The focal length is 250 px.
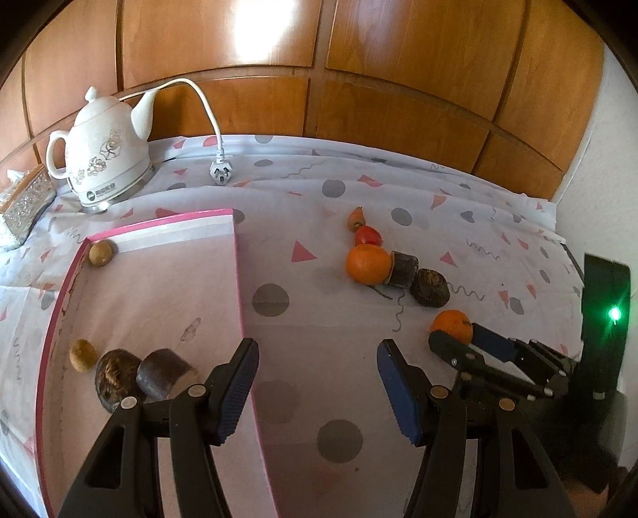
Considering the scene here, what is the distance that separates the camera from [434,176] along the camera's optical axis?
41.3 centimetres

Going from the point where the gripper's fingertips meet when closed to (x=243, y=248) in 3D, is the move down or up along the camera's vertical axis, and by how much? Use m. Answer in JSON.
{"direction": "up", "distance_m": 0.063}

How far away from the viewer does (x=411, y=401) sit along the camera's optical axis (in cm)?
6.8

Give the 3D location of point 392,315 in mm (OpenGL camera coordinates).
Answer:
(68, -33, -209)

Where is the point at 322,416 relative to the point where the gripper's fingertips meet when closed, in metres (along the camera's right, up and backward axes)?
(0.004, -0.058, -0.014)

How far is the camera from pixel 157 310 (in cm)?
17.3

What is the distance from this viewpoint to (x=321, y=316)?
0.20 meters

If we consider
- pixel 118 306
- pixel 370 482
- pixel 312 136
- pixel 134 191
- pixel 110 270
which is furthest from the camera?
pixel 312 136

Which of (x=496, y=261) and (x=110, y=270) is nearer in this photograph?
(x=110, y=270)

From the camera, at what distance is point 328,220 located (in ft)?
0.91

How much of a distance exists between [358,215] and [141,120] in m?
0.35

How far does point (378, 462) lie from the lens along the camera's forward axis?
0.411ft

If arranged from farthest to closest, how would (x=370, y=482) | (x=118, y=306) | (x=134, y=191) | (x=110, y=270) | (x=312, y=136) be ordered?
1. (x=312, y=136)
2. (x=134, y=191)
3. (x=110, y=270)
4. (x=118, y=306)
5. (x=370, y=482)

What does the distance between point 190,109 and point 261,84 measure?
0.454 ft

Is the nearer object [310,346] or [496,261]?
[310,346]

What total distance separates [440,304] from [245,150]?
37.6 centimetres

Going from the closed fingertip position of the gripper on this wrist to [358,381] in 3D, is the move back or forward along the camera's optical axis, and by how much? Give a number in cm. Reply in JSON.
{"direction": "forward", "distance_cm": 3.4}

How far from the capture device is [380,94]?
33.4 centimetres

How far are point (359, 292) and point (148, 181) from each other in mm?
368

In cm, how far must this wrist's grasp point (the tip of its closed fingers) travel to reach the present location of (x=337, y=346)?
5.6

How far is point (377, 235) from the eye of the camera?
0.816ft

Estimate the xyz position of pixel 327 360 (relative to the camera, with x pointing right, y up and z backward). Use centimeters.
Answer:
(0.8, -6.1, -17.3)

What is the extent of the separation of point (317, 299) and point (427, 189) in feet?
1.01

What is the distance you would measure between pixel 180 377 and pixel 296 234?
180 mm

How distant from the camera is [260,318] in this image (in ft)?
0.61

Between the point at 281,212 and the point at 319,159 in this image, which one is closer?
the point at 281,212

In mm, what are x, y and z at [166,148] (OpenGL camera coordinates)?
(-274, 236, -338)
